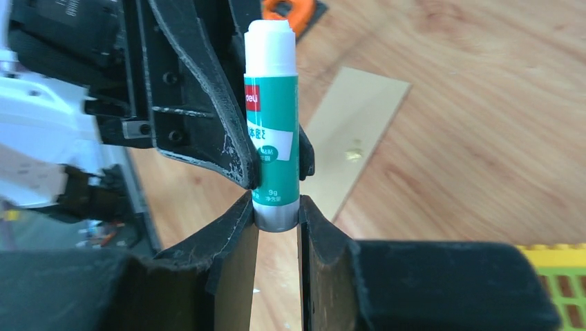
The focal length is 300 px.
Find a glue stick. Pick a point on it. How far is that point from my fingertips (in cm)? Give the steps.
Where the fingertips would meet: at (278, 199), depth ≈ 14.9 cm
Glue stick: at (269, 37), depth ≈ 9.6 cm
Forward = object depth - fingertip depth = 9.6 - 14.9 = -5.3 cm
Right of the fingertips ≈ -0.1 cm
Down from the fingertips ≈ -5.9 cm
Straight-line distance = sqrt(forward^2 + right^2 + down^2) = sqrt((-5.3)^2 + (-0.1)^2 + (-5.9)^2) = 7.9 cm
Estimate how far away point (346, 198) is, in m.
0.384
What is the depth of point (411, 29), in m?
0.420
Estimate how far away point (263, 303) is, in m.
0.390
